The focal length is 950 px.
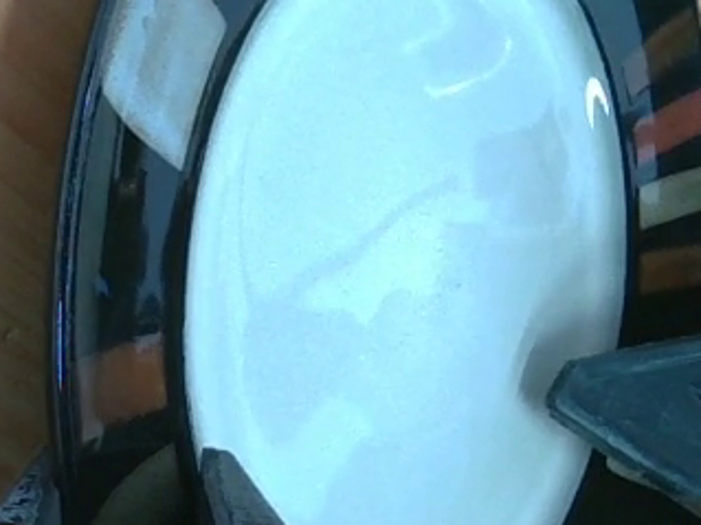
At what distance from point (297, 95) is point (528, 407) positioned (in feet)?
0.366

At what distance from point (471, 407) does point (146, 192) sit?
0.117 metres

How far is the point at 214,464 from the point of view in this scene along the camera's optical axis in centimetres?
12.9

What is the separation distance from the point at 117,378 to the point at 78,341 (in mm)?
11

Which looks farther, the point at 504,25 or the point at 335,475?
the point at 504,25

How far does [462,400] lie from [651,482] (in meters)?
0.054

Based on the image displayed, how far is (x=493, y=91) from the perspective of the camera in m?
0.223

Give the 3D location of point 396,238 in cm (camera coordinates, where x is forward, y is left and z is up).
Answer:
(20.3, -0.8, 0.5)

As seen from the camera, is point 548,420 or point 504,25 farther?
point 548,420

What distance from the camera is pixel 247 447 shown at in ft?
0.562

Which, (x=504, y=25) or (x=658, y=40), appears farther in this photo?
(x=658, y=40)

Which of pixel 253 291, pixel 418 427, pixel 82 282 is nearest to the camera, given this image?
pixel 82 282

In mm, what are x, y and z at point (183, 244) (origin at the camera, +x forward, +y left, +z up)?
(149, 27, 3)

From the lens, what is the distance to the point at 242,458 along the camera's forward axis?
0.558 ft

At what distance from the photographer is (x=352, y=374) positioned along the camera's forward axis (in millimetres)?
196

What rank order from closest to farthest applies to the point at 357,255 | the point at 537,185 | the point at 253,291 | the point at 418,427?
the point at 253,291 → the point at 357,255 → the point at 418,427 → the point at 537,185

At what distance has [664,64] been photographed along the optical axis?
264mm

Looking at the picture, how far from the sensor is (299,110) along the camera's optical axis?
175mm

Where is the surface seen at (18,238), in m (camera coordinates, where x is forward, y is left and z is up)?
(0.135, 0.049, 0.004)

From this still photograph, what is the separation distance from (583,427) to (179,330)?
124 mm

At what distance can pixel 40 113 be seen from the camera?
0.137 m

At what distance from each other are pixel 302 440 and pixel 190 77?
0.247 feet

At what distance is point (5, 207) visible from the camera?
133 millimetres
